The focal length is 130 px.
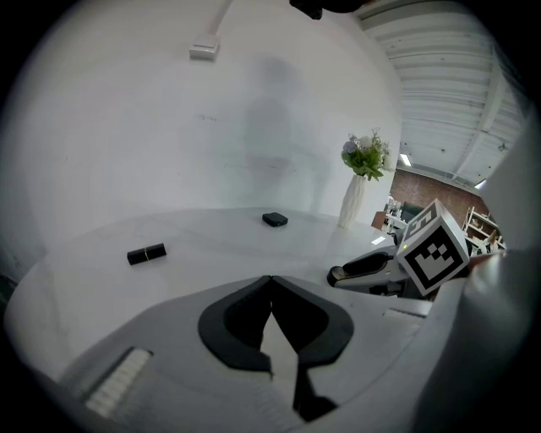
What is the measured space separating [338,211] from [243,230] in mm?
720

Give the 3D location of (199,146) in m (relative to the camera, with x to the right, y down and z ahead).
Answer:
(-0.231, -0.227, 0.357)

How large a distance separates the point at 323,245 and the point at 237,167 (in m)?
0.385

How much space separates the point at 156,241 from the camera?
231mm

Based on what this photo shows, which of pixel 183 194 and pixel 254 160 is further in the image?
pixel 254 160

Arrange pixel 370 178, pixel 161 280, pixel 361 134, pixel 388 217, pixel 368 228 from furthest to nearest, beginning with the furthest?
pixel 388 217
pixel 361 134
pixel 368 228
pixel 370 178
pixel 161 280

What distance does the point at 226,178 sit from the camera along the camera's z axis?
1.430 feet

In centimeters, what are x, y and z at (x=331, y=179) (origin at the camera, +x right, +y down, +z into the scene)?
(35.2, -20.5, 67.1)

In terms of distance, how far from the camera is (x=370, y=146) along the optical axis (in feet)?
1.030

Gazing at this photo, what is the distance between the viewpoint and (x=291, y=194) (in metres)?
0.585

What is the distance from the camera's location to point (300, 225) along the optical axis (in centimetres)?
43.8

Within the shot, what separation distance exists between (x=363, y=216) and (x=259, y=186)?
3.566 ft

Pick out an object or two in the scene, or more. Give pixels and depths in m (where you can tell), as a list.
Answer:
- tube (145, 253)
- square compact (275, 221): 0.393 m

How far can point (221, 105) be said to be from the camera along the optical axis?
33.0cm

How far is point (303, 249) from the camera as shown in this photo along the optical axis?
30.2 cm

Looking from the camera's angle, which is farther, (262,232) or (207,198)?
(207,198)

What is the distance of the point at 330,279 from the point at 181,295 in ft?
0.806

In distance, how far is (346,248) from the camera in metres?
0.332
